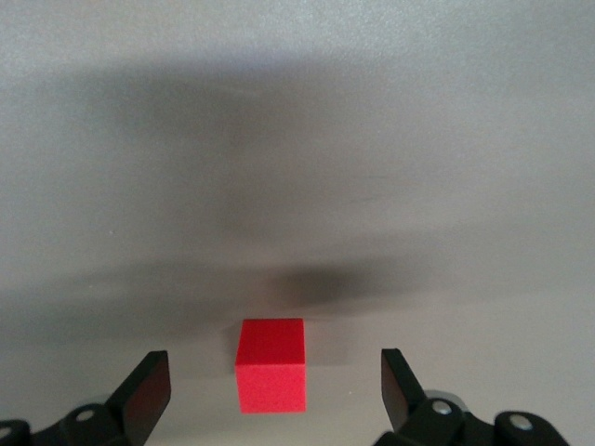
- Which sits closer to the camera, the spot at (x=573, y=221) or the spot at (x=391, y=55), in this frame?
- the spot at (x=391, y=55)
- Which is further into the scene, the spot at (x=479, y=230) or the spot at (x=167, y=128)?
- the spot at (x=479, y=230)
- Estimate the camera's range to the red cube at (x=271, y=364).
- 0.178 metres
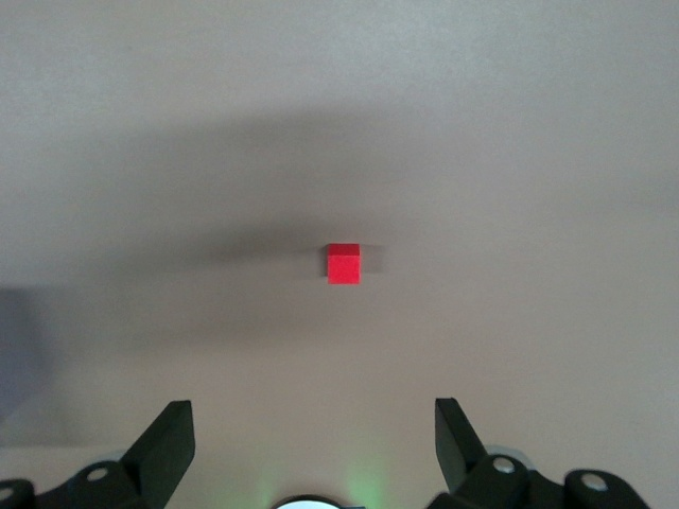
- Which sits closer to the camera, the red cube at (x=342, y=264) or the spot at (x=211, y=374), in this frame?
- the red cube at (x=342, y=264)
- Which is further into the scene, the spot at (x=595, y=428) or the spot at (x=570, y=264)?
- the spot at (x=595, y=428)
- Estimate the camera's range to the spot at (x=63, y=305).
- 0.506 metres
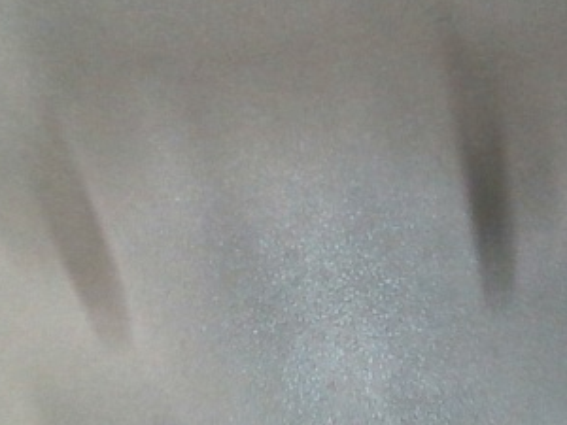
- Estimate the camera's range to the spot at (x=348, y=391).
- 0.188 metres
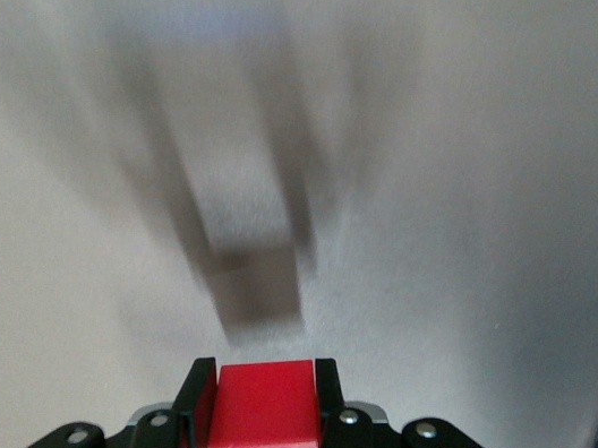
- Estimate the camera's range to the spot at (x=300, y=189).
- 0.168 metres
